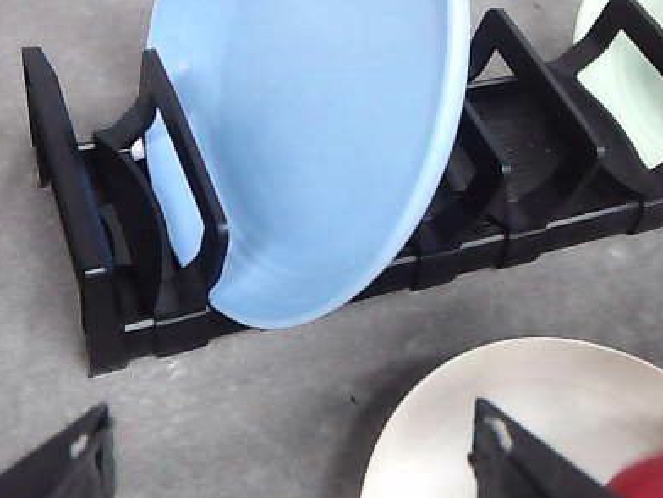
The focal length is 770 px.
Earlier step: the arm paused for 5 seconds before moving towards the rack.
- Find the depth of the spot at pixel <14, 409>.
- 314mm.
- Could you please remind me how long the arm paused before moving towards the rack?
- 5 seconds
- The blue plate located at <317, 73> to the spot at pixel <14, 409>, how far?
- 187mm.
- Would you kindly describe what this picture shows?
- A black rack holding upright plates stands on a grey surface, with a cream-coloured round dish and part of a red object in front of it and two dark gripper fingers at the bottom edge.
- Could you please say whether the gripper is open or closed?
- The gripper is open.
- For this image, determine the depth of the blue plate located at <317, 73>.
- 319mm.
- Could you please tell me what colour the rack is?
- The rack is black.
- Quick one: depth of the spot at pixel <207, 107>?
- 379mm.
